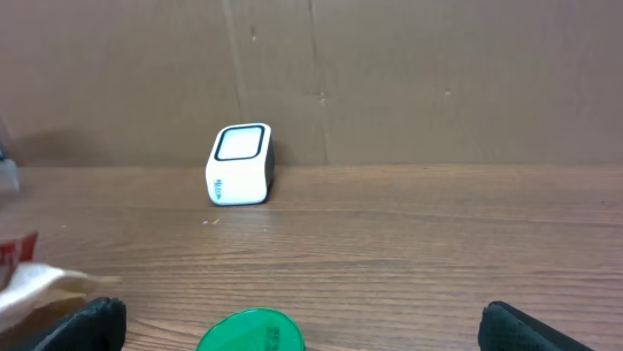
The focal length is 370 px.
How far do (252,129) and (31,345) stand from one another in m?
0.542

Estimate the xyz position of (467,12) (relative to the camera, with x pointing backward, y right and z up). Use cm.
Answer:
(-50.5, 20.9, 21.8)

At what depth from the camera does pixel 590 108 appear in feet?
1.682

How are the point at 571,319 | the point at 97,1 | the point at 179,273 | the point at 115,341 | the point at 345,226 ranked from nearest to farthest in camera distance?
the point at 115,341 → the point at 571,319 → the point at 179,273 → the point at 345,226 → the point at 97,1

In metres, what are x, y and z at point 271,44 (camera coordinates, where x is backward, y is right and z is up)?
(-0.594, -0.063, 0.208)

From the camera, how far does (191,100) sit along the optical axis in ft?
2.222

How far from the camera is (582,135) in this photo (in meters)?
0.529

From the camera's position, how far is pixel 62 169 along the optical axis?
80.5cm

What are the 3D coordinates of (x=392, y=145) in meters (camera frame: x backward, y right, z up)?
(-0.607, 0.131, 0.048)

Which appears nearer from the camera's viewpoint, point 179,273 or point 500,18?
point 179,273

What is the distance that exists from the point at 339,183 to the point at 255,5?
30.4 cm

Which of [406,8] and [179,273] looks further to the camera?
[406,8]

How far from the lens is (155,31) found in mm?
642

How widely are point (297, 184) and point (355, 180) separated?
0.093 m

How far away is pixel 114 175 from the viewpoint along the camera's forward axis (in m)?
0.735

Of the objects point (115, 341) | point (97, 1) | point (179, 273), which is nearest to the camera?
point (115, 341)

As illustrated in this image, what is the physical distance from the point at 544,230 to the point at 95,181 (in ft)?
2.438

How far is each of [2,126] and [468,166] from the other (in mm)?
1009

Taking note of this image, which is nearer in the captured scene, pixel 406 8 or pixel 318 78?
pixel 406 8

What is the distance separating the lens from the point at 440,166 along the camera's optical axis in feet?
1.952

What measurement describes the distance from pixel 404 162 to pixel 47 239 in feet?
1.812

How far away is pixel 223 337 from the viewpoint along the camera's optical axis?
22.3 centimetres

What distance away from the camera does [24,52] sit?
74.9 centimetres
